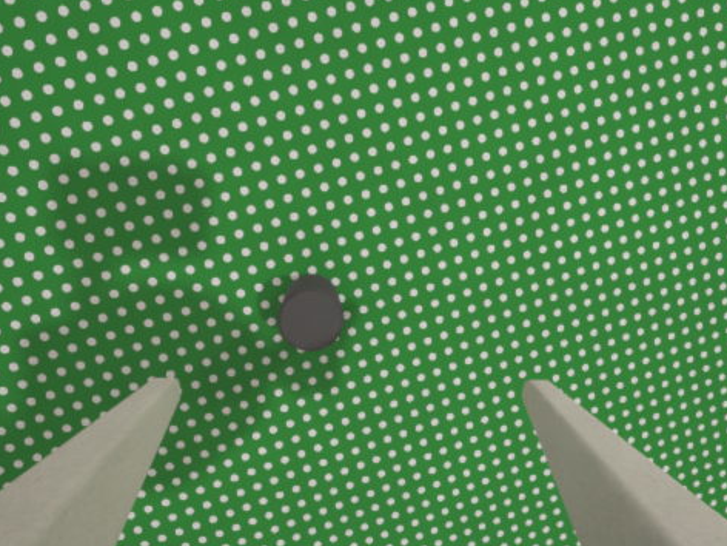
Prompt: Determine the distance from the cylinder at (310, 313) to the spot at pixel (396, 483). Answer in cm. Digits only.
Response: 12.4

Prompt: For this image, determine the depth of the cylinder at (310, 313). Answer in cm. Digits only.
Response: 15.7

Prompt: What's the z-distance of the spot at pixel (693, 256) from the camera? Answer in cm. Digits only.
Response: 21.9

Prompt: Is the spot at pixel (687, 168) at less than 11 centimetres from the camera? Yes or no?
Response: no

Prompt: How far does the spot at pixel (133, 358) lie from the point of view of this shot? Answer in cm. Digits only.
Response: 19.1

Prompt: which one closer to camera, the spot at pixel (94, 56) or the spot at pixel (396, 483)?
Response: spot at pixel (94, 56)

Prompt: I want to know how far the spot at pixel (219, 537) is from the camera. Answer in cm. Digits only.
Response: 20.9

